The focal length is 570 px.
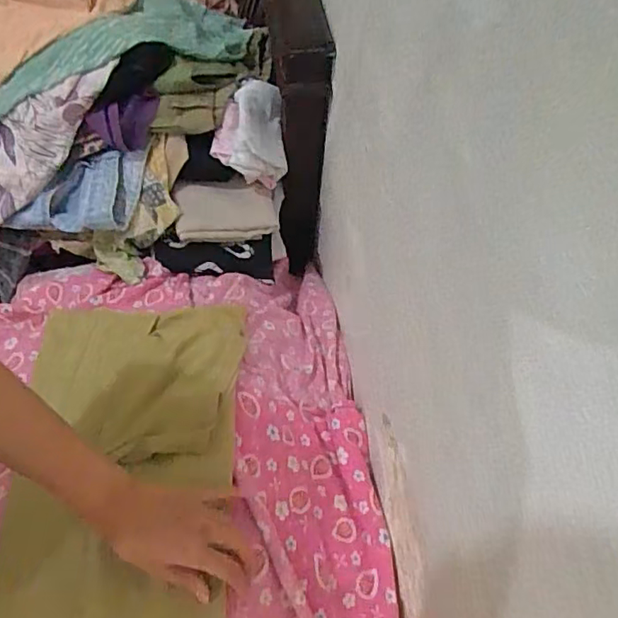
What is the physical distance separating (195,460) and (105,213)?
13.92 inches

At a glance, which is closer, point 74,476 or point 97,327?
point 74,476

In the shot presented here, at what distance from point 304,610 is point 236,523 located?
3.96 inches

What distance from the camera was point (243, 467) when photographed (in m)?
0.559

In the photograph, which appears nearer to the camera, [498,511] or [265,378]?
[498,511]

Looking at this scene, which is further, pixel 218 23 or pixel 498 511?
pixel 218 23

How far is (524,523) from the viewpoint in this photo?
28.8 centimetres

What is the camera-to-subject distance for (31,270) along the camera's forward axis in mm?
809

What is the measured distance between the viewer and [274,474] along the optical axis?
59.1cm

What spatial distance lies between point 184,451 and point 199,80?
0.498 meters

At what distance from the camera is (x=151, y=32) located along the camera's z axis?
2.416 feet

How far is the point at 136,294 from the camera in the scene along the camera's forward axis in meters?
0.734

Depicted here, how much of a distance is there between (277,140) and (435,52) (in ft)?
0.781

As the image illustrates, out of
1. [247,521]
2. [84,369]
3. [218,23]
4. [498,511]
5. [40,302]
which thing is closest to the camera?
[498,511]

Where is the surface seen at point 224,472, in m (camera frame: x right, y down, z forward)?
(-0.083, 0.155, 0.546)

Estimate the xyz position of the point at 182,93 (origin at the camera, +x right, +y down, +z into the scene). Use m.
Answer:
(-0.172, -0.293, 0.739)

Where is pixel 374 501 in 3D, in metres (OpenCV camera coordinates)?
(0.067, 0.204, 0.625)

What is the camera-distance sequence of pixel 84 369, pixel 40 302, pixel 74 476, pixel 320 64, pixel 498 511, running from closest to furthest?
pixel 498 511, pixel 74 476, pixel 84 369, pixel 320 64, pixel 40 302

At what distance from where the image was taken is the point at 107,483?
0.417 meters

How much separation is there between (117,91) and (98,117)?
0.050 m

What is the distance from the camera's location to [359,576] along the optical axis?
0.585 meters

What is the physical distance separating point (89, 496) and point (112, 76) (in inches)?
21.65

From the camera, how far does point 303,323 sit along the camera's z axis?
2.582 ft
